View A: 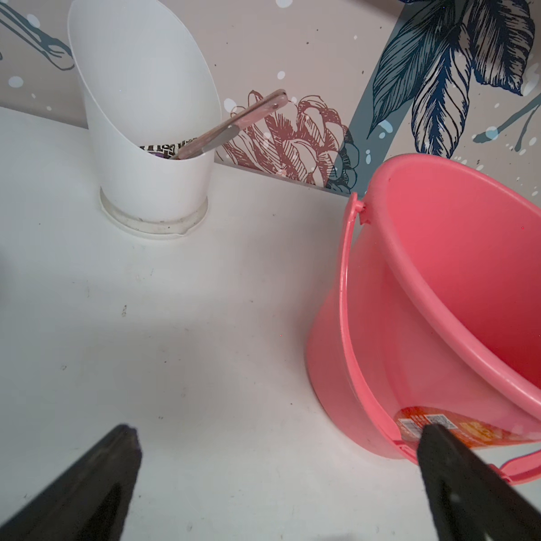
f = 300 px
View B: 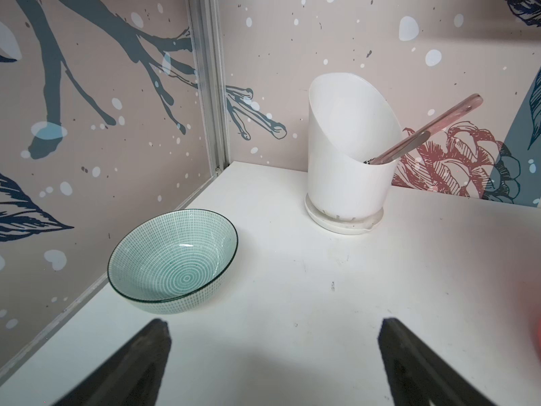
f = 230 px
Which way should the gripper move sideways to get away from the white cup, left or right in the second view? left
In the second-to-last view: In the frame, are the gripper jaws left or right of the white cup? right
